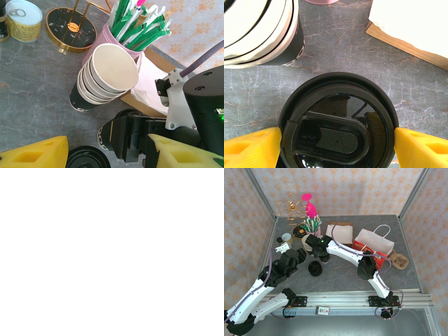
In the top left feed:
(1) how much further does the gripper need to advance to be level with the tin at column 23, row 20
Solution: approx. 29.0 cm
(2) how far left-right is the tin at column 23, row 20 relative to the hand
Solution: left 18.6 cm
